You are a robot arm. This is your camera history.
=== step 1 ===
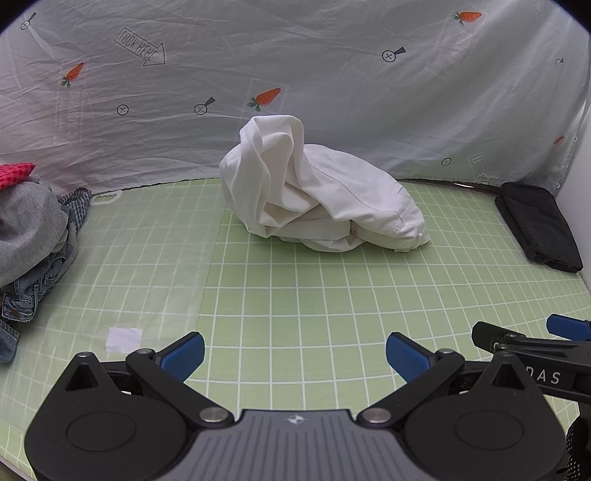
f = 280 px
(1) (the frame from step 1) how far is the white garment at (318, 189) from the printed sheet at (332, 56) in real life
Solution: ~12 inches
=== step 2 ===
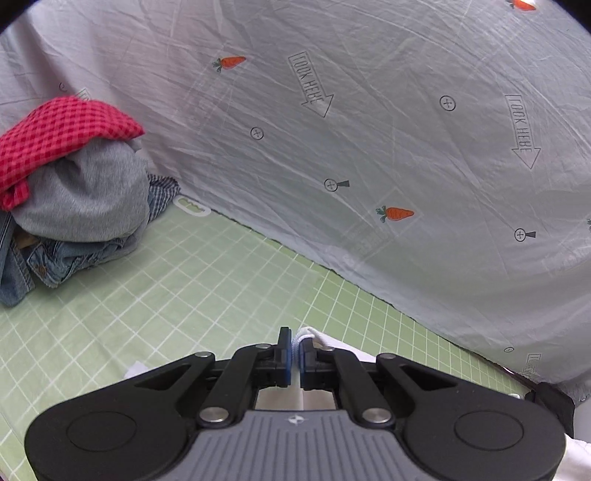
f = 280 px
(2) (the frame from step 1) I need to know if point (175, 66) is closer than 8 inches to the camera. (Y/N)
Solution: N
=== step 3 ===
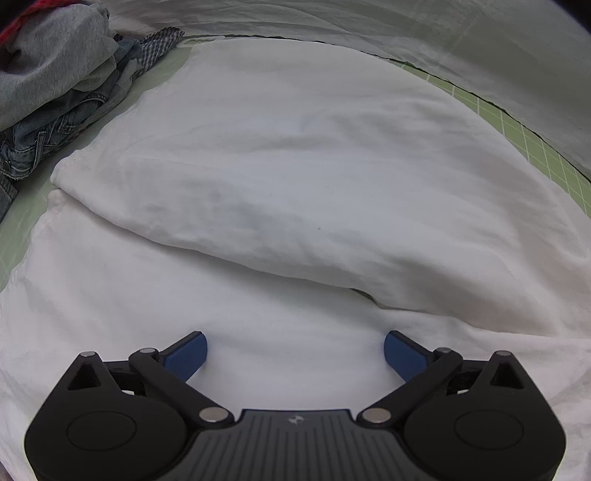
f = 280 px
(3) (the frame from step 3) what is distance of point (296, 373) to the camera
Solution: Somewhere near 6 inches.
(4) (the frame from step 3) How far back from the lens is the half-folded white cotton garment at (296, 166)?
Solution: 8 inches.
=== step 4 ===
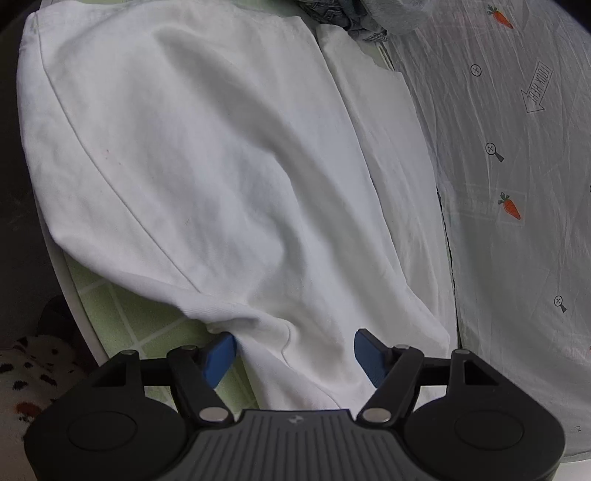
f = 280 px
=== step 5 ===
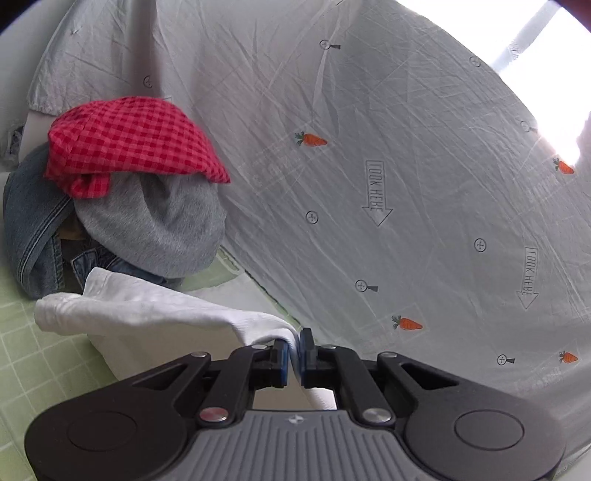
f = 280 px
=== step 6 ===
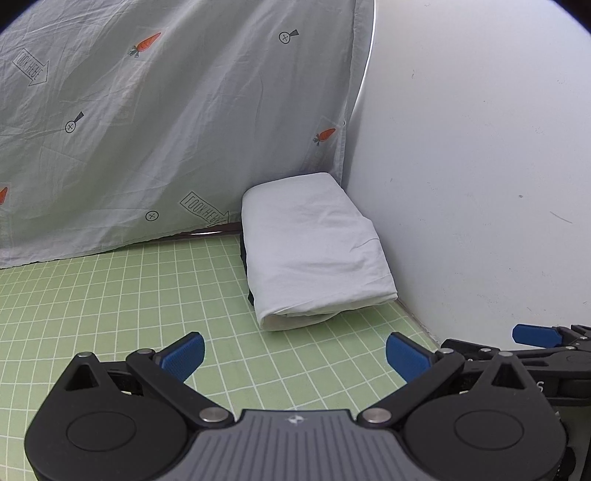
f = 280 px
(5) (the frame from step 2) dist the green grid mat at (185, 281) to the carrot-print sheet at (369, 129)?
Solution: Just about 16 inches.
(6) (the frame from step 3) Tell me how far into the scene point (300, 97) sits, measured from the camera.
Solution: It's about 9 inches away.
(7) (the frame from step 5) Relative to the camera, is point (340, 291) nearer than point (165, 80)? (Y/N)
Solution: N
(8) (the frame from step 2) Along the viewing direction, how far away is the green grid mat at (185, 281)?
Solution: Maybe 17 inches.
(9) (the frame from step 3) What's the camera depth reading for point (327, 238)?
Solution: Its depth is about 5 inches.
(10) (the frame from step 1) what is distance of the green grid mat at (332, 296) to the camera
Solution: Around 16 inches.
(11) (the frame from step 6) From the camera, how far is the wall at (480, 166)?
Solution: The depth is 13 inches.
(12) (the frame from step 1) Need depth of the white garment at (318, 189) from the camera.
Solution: It's roughly 15 inches from the lens.
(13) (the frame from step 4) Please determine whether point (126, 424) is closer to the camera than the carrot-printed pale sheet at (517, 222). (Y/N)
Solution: Y
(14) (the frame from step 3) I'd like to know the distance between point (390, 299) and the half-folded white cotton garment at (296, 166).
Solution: Best guess: 5 inches.
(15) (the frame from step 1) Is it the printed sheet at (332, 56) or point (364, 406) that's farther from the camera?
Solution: The printed sheet at (332, 56) is farther.
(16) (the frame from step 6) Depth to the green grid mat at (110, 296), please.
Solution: Looks like 17 inches.
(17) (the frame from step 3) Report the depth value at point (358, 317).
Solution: Its depth is about 6 inches.
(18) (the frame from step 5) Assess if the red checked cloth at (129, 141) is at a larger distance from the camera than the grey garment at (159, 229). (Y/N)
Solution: N
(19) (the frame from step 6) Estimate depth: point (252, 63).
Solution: Close to 17 inches.
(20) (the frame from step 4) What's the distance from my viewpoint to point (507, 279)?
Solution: Looks like 21 inches.
